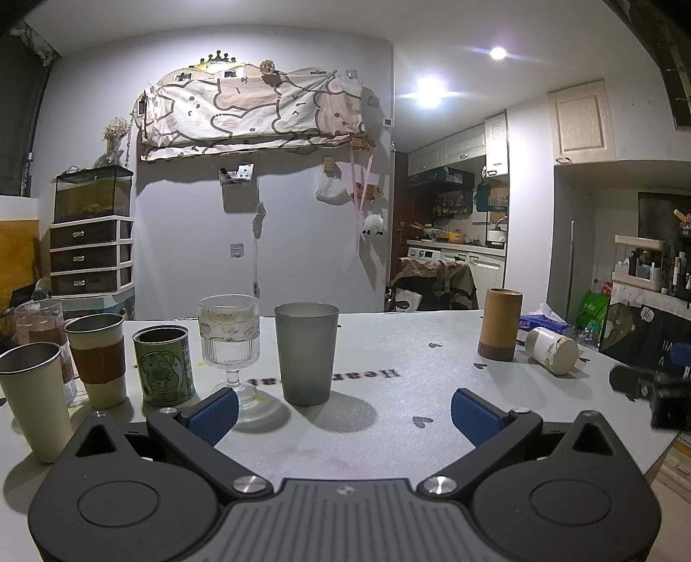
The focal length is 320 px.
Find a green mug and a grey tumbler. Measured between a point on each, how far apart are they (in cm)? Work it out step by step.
Green mug: pixel (162, 348), depth ~ 32.0 cm
Grey tumbler: pixel (305, 327), depth ~ 34.5 cm
Difference in the image plane ~ 16.5 cm
Depth difference = 34.5 - 32.0 = 2.5 cm
Distance = sqrt(difference in the image plane**2 + depth difference**2) = sqrt(16.5**2 + 2.5**2) = 16.7 cm
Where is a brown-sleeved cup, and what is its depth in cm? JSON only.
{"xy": [97, 344], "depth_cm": 28.0}
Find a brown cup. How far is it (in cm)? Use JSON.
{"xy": [502, 303], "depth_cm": 50.1}
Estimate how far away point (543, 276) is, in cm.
167.3
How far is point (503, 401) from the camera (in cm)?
38.0
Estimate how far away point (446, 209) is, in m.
3.382
